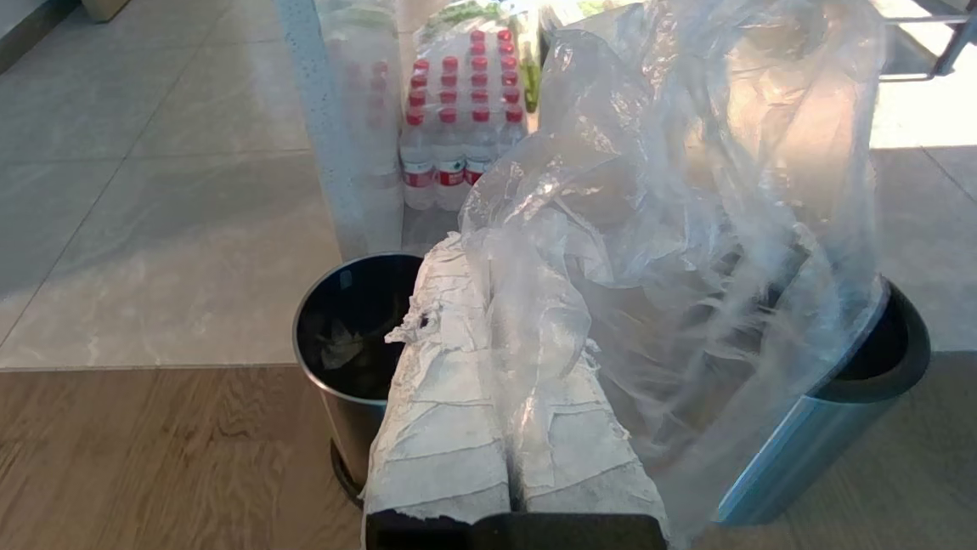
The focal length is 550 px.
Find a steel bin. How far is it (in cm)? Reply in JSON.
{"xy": [866, 403], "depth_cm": 49.4}
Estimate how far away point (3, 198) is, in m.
1.25
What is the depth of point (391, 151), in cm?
94.1
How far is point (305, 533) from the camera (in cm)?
72.1
